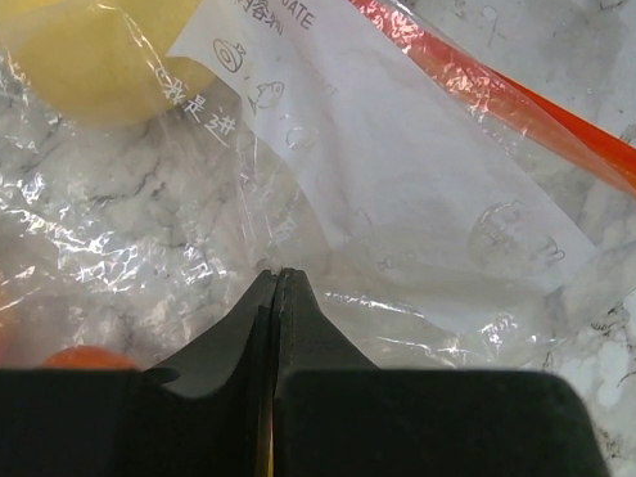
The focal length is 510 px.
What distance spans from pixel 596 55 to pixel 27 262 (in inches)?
10.30

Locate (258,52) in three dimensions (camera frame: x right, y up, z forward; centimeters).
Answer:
(-1.7, 5.4, 14.5)

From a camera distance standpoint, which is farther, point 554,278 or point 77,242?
point 77,242

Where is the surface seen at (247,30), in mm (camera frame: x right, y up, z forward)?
(-21, 61, 144)

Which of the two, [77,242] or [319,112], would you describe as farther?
[77,242]

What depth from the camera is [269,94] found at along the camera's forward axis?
0.481ft

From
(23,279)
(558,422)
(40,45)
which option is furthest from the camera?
(23,279)

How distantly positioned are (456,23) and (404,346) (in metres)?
0.14

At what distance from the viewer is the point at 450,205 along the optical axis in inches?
5.77

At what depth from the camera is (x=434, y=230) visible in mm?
149

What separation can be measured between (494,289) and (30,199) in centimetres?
16.8

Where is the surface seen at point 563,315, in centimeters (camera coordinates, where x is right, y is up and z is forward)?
(10.2, -3.2, 21.3)

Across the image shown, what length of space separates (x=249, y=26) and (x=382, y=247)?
76mm

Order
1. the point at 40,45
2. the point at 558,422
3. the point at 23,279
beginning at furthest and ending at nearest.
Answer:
the point at 23,279, the point at 40,45, the point at 558,422

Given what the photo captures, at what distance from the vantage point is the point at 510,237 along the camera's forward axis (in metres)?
0.15

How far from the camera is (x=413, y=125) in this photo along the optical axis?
0.475 ft

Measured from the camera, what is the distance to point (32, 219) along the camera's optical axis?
0.18 m

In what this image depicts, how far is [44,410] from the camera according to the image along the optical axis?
0.103 ft

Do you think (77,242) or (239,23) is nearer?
(239,23)

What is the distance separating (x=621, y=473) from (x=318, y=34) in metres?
0.21

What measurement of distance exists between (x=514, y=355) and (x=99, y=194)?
17.6 centimetres

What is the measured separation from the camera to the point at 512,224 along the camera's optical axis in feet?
0.49

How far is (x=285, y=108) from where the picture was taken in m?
0.15
